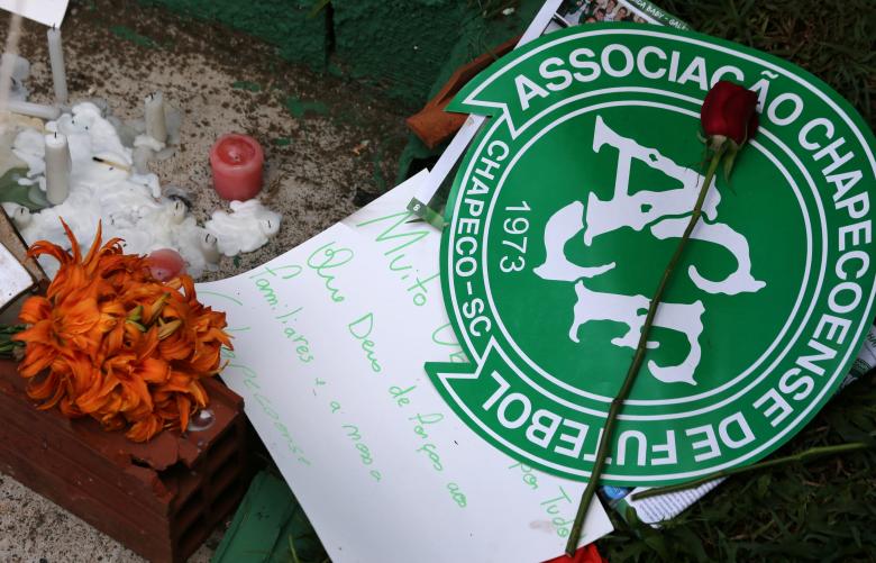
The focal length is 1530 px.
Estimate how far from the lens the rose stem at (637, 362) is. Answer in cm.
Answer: approximately 120.9 centimeters
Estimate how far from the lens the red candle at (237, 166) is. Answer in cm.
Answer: approximately 140.6 centimeters
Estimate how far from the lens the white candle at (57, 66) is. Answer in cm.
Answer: approximately 143.7 centimeters
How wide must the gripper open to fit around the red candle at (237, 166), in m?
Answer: approximately 0.045 meters
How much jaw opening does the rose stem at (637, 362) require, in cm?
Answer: approximately 0.6 centimeters
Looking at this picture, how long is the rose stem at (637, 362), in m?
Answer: approximately 0.347 meters
